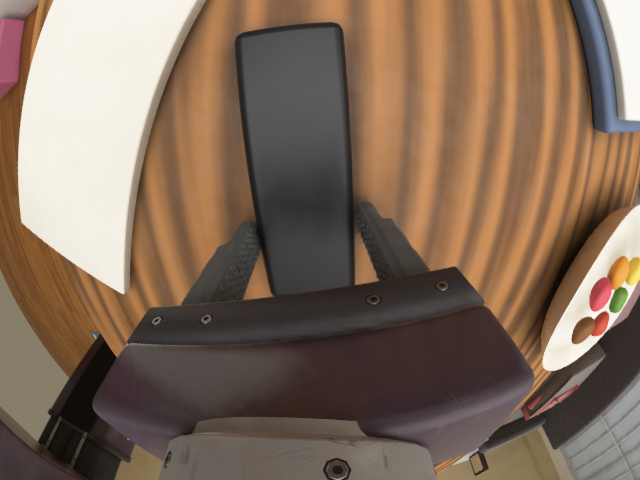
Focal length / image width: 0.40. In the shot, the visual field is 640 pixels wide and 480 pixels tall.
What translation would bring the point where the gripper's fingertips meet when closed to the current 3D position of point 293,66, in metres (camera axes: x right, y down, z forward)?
(-0.006, -0.094, -0.058)

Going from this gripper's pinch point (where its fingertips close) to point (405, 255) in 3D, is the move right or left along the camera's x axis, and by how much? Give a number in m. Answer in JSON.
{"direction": "right", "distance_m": 0.046}

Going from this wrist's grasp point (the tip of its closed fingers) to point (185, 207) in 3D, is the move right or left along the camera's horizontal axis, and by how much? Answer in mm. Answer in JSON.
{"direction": "left", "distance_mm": 96}

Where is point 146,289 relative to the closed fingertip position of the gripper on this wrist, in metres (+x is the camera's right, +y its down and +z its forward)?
(-0.167, 0.060, 0.030)

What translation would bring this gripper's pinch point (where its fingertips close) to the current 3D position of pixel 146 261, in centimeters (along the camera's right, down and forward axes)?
(-15.3, 3.0, 1.5)

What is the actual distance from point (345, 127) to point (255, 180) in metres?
0.07

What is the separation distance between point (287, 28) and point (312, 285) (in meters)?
0.18

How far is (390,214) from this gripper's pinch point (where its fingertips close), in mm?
63

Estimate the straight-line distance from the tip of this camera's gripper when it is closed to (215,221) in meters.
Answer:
0.07

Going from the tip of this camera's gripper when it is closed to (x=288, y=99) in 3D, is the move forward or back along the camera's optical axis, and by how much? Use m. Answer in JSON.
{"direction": "back", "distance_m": 0.049}

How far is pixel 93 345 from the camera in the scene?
47.4 centimetres

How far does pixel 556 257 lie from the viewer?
211 mm

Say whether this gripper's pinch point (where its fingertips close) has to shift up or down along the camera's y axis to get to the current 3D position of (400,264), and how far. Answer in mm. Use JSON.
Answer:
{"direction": "down", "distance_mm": 20}

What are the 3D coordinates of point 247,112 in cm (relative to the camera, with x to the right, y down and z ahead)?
(-4.5, -7.8, 13.9)

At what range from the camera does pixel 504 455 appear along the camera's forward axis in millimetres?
1848

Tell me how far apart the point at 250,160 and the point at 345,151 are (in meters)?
0.06

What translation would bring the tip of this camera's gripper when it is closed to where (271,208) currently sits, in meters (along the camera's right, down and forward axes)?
(-0.023, -0.011, -0.018)

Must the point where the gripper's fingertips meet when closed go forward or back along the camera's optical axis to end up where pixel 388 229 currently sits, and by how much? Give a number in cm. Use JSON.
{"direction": "back", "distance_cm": 5.5}

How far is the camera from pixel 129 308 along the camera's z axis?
0.23m

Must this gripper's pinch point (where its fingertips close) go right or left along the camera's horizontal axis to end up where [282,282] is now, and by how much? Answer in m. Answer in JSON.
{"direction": "left", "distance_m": 0.019}
